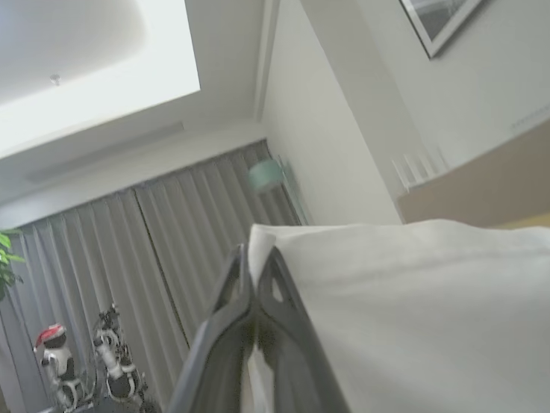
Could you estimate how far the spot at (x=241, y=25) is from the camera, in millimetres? It's 2495 mm away.
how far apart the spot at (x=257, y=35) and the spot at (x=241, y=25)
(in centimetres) Roughly 18.0 cm.
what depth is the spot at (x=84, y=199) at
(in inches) 133.4 in or so.
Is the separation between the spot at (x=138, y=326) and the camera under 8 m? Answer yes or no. Yes
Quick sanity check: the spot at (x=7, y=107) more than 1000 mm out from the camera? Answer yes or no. Yes
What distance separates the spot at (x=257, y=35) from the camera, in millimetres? 2642 mm.
